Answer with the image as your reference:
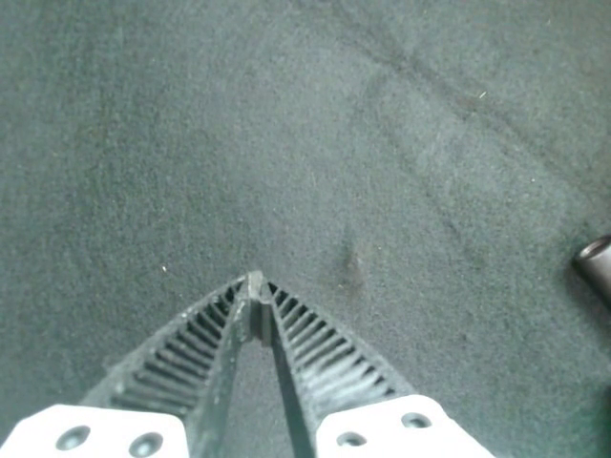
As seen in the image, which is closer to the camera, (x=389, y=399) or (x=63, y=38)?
(x=389, y=399)

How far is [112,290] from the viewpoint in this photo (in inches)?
5.74

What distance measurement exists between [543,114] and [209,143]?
133 mm

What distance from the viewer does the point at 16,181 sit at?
15.2cm

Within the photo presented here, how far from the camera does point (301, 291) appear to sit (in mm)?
150

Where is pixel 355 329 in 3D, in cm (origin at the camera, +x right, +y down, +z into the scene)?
(1.7, 3.5, 14.8)

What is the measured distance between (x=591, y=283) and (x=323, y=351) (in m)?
0.115

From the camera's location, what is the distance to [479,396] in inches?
5.73

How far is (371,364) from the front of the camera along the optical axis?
9.4cm

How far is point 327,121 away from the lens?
0.166 meters

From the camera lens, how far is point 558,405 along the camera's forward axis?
0.147m

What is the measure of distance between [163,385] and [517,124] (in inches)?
6.24

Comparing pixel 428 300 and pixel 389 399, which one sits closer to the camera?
pixel 389 399

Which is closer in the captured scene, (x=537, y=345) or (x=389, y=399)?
(x=389, y=399)

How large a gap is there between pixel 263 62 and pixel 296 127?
3.0 cm

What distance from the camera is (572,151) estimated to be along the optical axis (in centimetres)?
17.1

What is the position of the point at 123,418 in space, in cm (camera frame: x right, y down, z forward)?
(-3.2, 3.3, 7.5)

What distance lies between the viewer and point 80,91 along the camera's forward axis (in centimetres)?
16.2

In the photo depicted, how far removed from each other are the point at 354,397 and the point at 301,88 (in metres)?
0.122

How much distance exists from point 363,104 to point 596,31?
0.365ft

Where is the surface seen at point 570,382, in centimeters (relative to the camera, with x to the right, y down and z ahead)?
(9.1, 5.3, 14.9)
